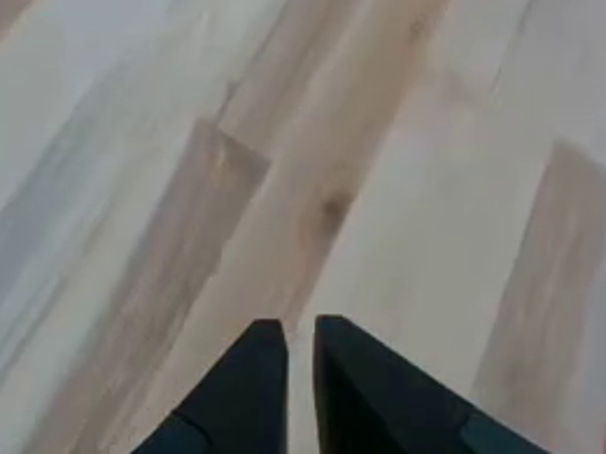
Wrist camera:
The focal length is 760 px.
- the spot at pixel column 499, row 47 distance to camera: 44 cm
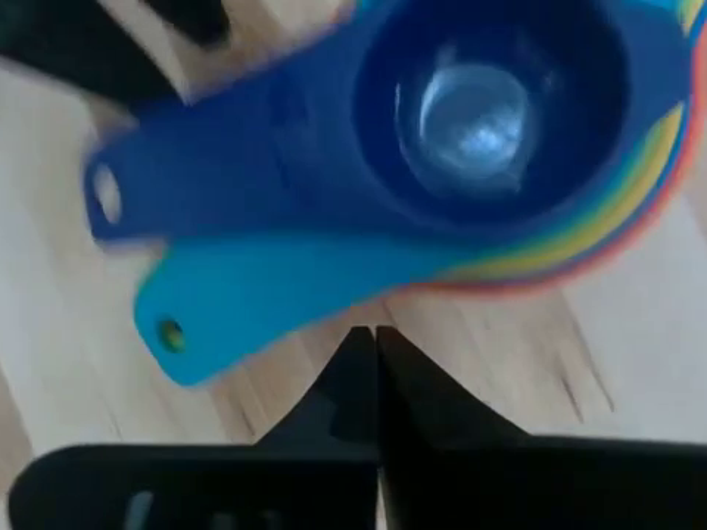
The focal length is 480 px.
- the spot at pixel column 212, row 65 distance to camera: 17 cm
